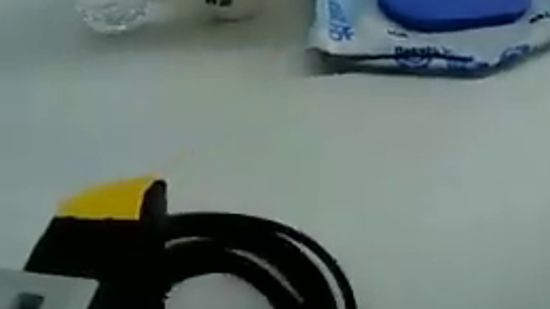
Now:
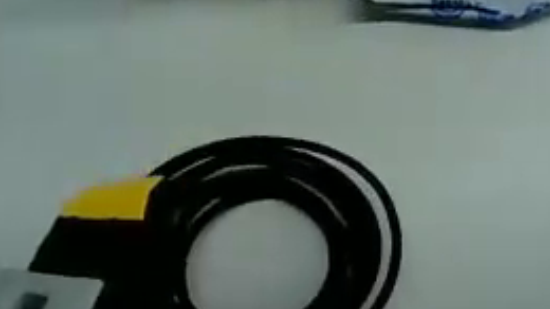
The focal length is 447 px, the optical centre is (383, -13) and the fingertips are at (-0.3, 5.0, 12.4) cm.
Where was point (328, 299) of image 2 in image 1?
out of view
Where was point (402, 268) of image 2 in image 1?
out of view
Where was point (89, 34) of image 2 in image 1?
[38, 87]
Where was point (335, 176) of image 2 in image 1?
[285, 251]
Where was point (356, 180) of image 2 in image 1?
[308, 255]
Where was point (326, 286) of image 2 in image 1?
out of view
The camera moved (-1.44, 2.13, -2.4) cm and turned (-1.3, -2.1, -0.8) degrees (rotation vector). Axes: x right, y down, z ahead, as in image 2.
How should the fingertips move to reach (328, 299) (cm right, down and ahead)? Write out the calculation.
Same point in image 1: out of view, so can't triangulate
Depth by eye ≈ 14.7 cm
Right of the camera ≈ -2.2 cm
Down from the camera ≈ 12.5 cm
Offset = (right, down, depth) − fingertips = (-2.2, 12.5, 14.7) − (-0.3, 5.0, 12.4) = (-1.9, 7.5, 2.3) cm
Would closing now pinch that exact spot? no
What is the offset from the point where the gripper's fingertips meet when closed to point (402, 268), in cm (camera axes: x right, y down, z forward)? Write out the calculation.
Same point in image 1: out of view, so can't triangulate
Depth by eye ≈ 16.9 cm
Right of the camera ≈ 0.8 cm
Down from the camera ≈ 12.3 cm
Offset = (right, down, depth) − fingertips = (0.8, 12.3, 16.9) − (-0.3, 5.0, 12.4) = (1.1, 7.3, 4.5) cm
Would closing now pinch that exact spot? no
